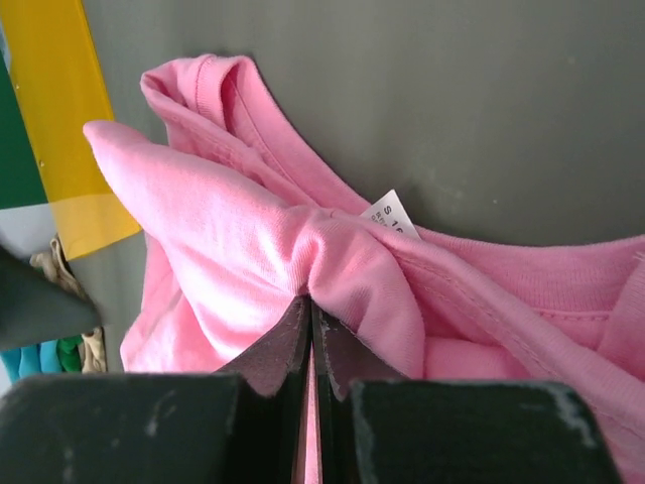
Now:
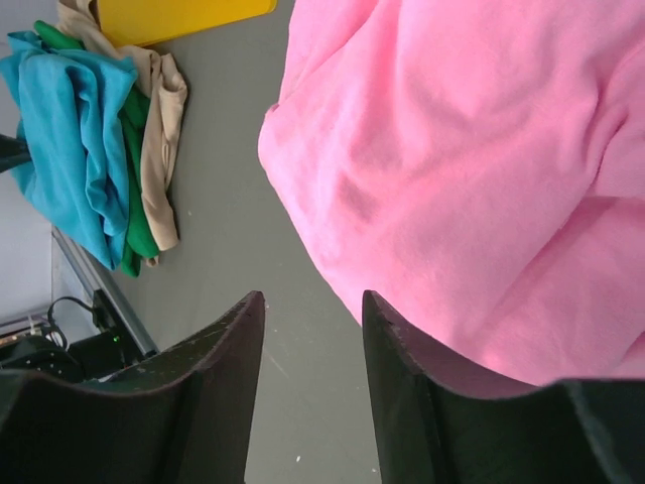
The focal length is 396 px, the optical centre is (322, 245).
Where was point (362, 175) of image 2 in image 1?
hidden
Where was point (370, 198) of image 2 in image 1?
hidden
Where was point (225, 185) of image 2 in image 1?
hidden
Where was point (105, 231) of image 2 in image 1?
hidden
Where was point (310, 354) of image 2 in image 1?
out of view
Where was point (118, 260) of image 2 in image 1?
hidden
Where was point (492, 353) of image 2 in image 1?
out of view
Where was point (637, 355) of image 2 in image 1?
out of view
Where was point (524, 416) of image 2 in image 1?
on the gripper
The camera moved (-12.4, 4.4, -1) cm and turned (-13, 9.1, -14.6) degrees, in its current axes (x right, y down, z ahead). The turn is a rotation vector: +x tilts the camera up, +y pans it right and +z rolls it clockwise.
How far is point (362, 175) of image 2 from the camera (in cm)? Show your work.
Same point in image 1: hidden, so can't triangulate
Estimated depth ~ 18.1 cm
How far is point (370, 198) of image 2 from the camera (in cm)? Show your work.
Same point in image 1: hidden, so can't triangulate
Estimated depth ~ 18.4 cm
